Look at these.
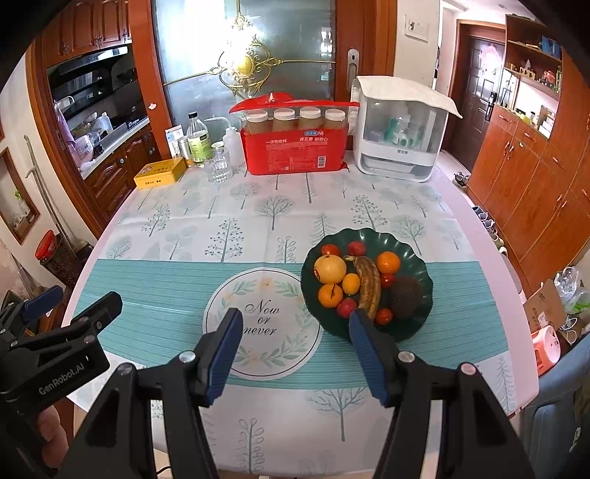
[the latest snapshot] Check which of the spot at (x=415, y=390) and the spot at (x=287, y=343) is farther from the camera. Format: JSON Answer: {"estimate": "spot at (x=287, y=343)"}
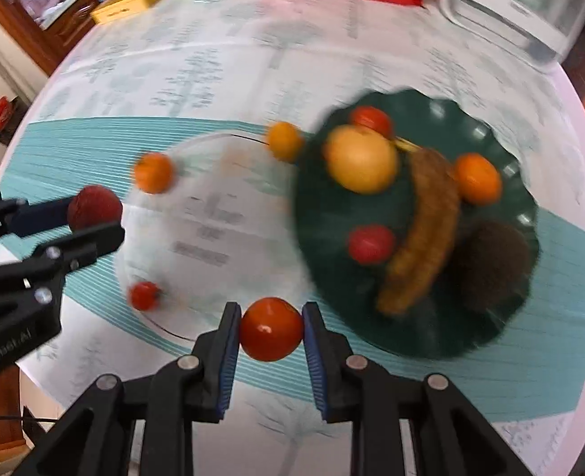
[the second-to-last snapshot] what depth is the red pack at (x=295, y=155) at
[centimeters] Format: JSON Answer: {"estimate_cm": 58.4}
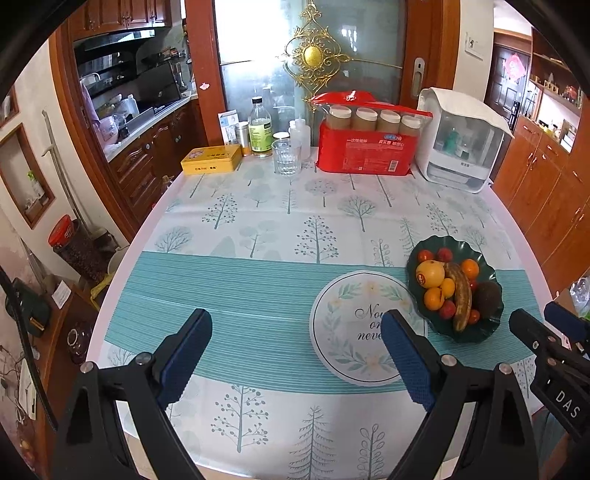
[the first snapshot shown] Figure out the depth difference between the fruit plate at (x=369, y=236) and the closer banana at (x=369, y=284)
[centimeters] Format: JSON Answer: {"estimate_cm": 9.3}
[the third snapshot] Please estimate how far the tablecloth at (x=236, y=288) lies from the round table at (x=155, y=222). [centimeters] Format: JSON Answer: {"estimate_cm": 32.3}
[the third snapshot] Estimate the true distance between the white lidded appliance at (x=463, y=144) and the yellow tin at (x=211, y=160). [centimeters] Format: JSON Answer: {"estimate_cm": 76.8}
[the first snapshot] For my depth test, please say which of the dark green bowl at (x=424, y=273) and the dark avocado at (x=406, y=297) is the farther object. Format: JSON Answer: {"estimate": "dark green bowl"}
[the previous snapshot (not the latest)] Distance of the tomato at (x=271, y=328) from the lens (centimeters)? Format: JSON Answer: {"estimate_cm": 10.8}
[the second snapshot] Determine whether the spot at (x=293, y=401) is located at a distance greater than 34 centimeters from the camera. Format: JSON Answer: {"estimate": false}
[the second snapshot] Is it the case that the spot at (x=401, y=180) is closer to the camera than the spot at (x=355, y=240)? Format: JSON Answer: {"estimate": false}
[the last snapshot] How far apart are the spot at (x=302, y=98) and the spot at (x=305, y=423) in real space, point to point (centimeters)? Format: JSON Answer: {"estimate_cm": 84.7}
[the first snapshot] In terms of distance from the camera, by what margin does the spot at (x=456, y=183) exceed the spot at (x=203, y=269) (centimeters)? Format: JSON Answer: {"estimate_cm": 151.3}
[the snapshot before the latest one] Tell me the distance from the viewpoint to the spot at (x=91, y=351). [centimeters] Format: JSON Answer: {"estimate_cm": 20.6}
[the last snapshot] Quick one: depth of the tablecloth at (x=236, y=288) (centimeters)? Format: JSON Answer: {"estimate_cm": 39.2}
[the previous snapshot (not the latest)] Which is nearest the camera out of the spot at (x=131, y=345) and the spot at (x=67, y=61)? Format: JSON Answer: {"estimate": "spot at (x=131, y=345)"}
